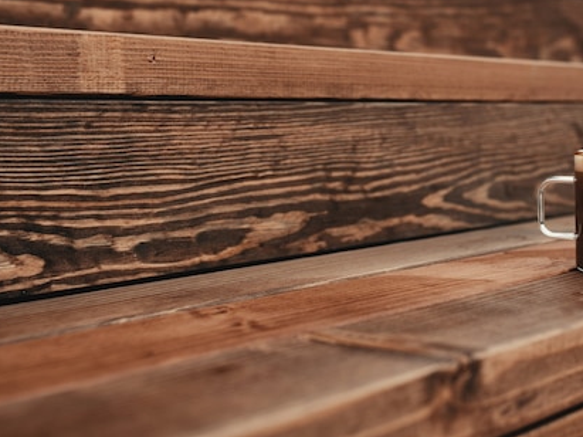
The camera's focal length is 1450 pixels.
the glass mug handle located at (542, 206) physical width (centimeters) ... 3.2
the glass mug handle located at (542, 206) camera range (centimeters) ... 108.4
